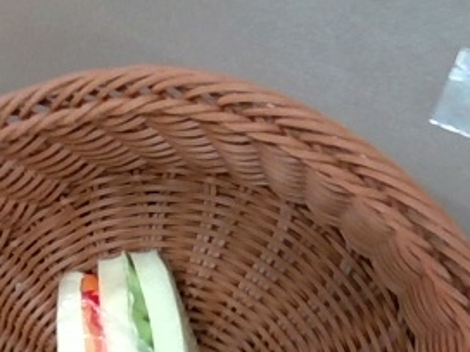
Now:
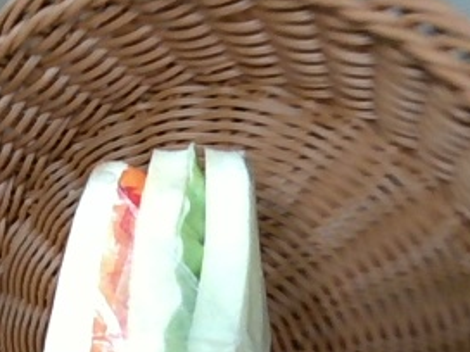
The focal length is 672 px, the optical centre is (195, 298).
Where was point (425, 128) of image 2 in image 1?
[310, 191]
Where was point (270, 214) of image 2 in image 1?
[197, 281]
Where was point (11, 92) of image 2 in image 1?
out of view
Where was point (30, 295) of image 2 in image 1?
out of view
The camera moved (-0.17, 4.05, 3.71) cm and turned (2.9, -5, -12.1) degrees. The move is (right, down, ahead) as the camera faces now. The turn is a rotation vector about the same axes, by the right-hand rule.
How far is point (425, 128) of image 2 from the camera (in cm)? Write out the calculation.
Match in image 1: (310, 191)
Lens distortion: small
Corrected for the turn = (310, 191) rotated by (-2.9, 5, 12.1) degrees = (387, 257)
Shift in y = 257 - 128 = 129 px
Pixels from centre = 257 - 298 = -41 px
Depth = (focal length · move down - pixels from centre · move ahead) / shift = (672 · 4.05 - (-41) · 3.71) / 129 = (2721.6 - (-152.11)) / 129 = 2873.71 / 129 = 22.3 cm
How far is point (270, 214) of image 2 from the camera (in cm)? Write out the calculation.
Match in image 1: (197, 281)
Lens distortion: small
Corrected for the turn = (197, 281) rotated by (-2.9, 5, 12.1) degrees = (255, 322)
Shift in y = 322 - 214 = 108 px
Pixels from centre = 322 - 298 = 24 px
Depth = (focal length · move down - pixels from centre · move ahead) / shift = (672 · 4.05 - 24 · 3.71) / 108 = (2721.6 - 89.04) / 108 = 2632.56 / 108 = 24.4 cm
